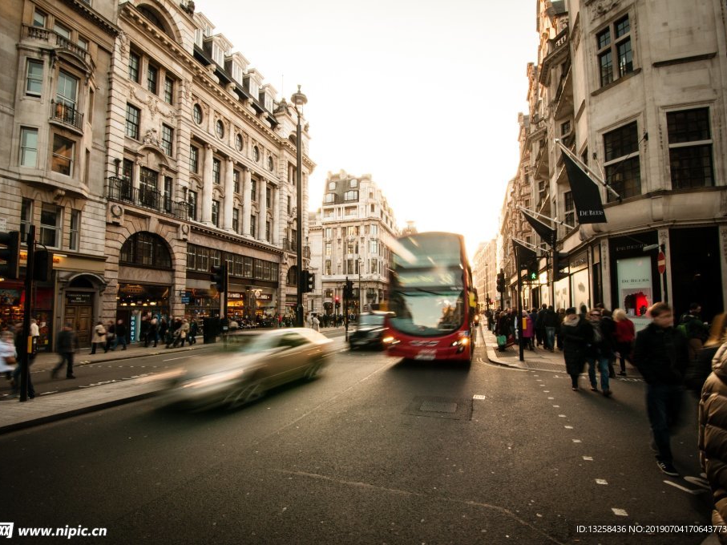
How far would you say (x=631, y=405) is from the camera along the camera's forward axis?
7.61 m

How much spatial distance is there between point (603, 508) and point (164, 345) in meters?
22.6

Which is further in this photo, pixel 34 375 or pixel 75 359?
pixel 75 359

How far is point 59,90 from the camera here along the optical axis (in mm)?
18806

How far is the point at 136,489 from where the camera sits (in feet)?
12.9

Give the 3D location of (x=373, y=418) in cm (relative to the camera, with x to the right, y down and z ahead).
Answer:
(16, 245, 648)

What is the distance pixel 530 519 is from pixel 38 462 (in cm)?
567

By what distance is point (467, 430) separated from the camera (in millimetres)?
5927

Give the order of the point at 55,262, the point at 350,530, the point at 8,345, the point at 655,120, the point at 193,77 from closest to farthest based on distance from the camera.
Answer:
the point at 350,530 < the point at 8,345 < the point at 655,120 < the point at 55,262 < the point at 193,77

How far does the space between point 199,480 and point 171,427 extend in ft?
7.76

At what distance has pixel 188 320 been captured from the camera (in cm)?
2664

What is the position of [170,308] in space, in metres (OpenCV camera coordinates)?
(-12.92, 2.39, 25.21)

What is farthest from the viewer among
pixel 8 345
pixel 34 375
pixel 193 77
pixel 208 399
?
pixel 193 77

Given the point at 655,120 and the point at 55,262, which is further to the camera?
the point at 55,262

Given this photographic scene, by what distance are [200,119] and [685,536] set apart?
1327 inches

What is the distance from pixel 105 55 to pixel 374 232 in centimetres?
6003

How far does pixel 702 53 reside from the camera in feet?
47.8

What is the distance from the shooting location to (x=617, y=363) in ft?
43.6

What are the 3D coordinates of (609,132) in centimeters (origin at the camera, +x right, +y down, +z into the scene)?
(1043, -595, 1688)

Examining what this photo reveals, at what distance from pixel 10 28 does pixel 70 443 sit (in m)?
22.0

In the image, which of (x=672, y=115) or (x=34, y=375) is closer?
(x=34, y=375)

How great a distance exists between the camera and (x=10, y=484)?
4031mm

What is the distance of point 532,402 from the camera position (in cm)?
779
